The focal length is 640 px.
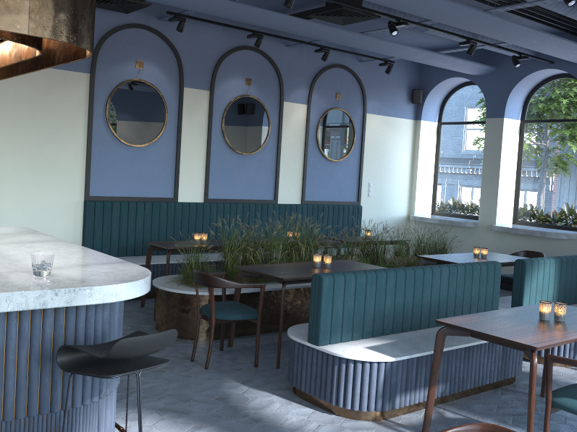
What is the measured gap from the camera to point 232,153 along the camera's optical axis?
9.04m

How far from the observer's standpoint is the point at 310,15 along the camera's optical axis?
288 inches

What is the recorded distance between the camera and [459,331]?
13.8 feet

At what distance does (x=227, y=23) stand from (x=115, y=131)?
2271 millimetres

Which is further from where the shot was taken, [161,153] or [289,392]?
[161,153]

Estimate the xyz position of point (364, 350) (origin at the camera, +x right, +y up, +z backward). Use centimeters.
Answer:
(52, -93, -449)

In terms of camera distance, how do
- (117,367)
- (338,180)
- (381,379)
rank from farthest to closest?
(338,180) → (381,379) → (117,367)

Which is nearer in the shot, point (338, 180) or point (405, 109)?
point (338, 180)

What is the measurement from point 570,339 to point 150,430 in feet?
8.55

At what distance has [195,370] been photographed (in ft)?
17.0

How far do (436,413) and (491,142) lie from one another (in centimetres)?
665

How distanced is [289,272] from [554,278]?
9.01 ft

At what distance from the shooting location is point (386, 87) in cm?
1095

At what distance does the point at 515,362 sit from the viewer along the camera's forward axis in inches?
213

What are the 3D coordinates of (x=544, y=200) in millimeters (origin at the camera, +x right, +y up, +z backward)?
(3992, 253, -10247)

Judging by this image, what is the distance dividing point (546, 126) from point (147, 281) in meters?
8.68

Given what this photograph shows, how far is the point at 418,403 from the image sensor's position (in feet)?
15.3

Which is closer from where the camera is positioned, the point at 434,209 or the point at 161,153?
the point at 161,153

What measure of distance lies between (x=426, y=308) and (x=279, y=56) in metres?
5.35

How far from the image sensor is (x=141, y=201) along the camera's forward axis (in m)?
8.16

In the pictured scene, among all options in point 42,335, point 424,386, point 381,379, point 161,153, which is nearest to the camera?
point 42,335

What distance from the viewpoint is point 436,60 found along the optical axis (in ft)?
31.2

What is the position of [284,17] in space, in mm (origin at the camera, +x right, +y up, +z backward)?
(-43, 2327, -7478)
